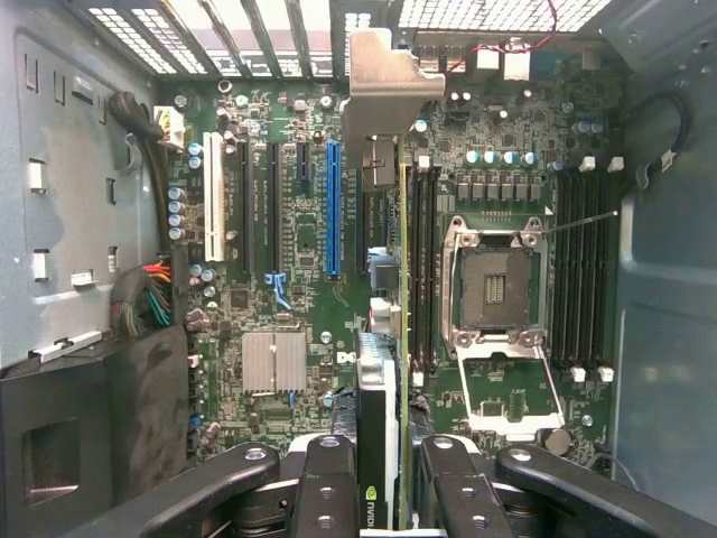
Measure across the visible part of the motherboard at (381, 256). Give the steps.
True size: about 30.6 cm
Edges: (187, 252), (614, 261)
Apparent size = sqrt((614 - 187)^2 + (261 - 252)^2) = 427 px
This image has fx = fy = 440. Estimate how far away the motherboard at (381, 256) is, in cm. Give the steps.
Depth = focal length * true size / apparent size = 440 * 30.6 / 427 = 31.5 cm
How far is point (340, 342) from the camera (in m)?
0.317
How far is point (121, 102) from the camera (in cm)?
24.0
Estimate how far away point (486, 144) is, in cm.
31.0
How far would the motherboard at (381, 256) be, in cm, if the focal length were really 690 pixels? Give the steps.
Depth = focal length * true size / apparent size = 690 * 30.6 / 427 = 49.4 cm
